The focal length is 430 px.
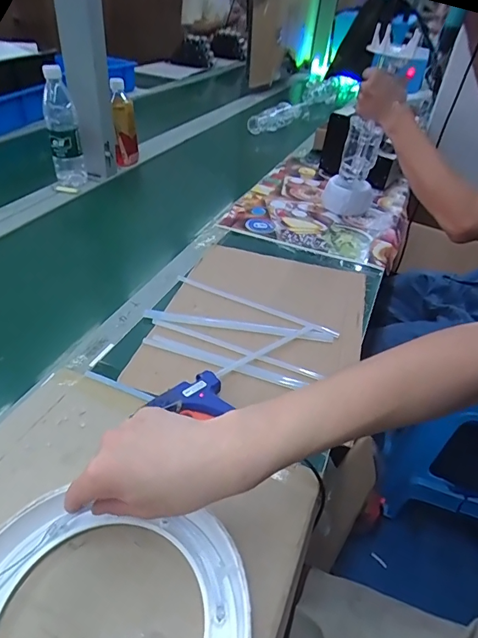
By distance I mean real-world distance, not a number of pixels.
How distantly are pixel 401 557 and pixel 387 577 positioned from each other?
0.065 metres

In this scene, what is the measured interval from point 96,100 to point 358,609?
3.235 feet

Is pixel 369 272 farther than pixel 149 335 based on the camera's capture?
Yes

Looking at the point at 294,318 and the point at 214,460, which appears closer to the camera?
the point at 214,460

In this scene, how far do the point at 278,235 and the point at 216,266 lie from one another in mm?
204

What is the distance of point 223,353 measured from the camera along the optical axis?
0.566 meters

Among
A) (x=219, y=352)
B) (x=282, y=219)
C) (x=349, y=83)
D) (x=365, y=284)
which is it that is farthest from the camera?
(x=349, y=83)

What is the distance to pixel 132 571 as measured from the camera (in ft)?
1.175

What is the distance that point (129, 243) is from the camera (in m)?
1.307

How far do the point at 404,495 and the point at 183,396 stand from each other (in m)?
0.874

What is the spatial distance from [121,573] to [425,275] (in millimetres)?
972

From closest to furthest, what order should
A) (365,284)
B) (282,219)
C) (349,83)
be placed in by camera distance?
(365,284)
(282,219)
(349,83)

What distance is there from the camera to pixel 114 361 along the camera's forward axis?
54.6cm

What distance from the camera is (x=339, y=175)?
0.915 m

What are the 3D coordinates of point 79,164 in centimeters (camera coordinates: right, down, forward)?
(-35.2, -34.1, 95.0)

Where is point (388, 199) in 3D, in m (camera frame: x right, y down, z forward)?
(0.363, -0.290, 1.045)

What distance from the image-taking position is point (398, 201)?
1042mm

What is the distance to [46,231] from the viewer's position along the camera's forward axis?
1.057m

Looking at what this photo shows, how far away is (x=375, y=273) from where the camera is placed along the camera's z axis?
777 millimetres

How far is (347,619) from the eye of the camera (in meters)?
0.398

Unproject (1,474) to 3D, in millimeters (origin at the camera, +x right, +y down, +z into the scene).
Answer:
(-228, 149, 412)

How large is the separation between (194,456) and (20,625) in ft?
0.629

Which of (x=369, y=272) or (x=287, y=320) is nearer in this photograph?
(x=287, y=320)
